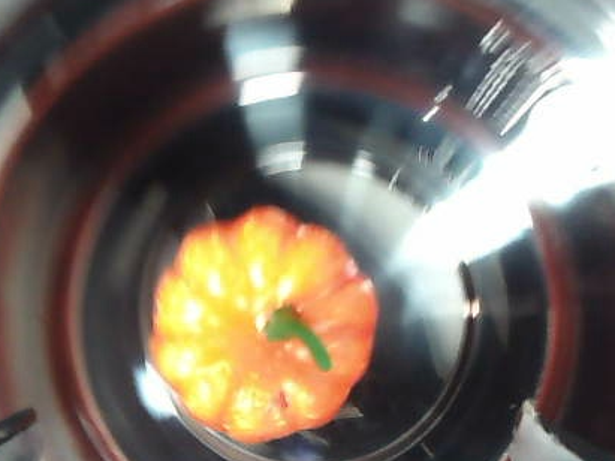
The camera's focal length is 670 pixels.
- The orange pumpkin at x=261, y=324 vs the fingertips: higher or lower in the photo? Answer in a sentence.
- In the photo, the orange pumpkin at x=261, y=324 appears higher than the fingertips.
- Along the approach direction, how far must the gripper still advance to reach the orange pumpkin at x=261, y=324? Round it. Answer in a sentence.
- Counting only the direction the gripper points, the orange pumpkin at x=261, y=324 is ahead of the jaw tips by 3 inches.
